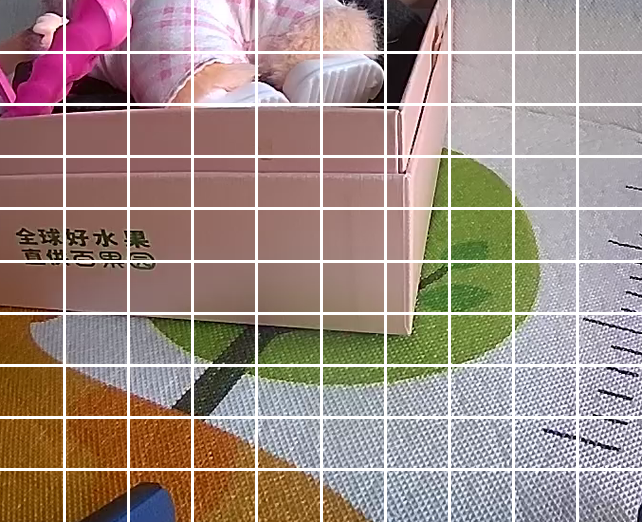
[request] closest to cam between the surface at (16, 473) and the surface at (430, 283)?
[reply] the surface at (16, 473)
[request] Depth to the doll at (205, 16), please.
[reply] 21.2 cm
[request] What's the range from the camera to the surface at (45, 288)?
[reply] 22.2 cm
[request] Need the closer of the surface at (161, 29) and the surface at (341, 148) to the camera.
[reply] the surface at (341, 148)
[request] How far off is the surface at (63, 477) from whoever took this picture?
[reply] 16.8 cm
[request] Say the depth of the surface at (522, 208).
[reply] 26.5 cm
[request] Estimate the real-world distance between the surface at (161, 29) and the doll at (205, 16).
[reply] 1.4 cm
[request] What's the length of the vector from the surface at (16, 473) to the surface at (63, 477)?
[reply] 1.4 cm
